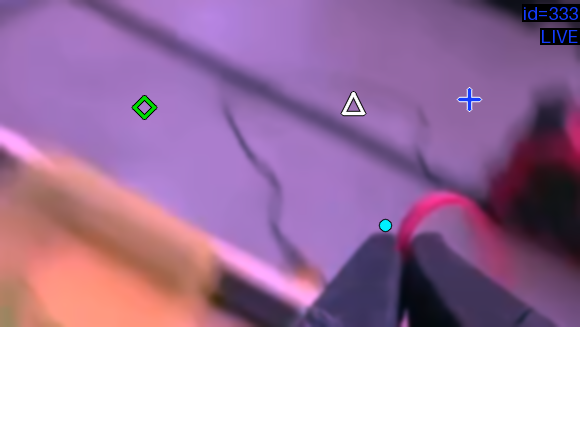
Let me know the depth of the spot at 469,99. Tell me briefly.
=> The camera is 1.98 meters from the spot at 469,99.
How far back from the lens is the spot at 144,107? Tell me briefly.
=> Estimated at 1.66 meters.
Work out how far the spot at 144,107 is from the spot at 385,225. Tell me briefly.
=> It comes to 0.71 meters.
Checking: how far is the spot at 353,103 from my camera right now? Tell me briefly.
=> I'd say 1.84 meters.
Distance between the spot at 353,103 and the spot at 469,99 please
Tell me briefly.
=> roughly 0.43 meters
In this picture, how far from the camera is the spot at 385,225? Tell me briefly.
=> Maybe 1.54 meters.
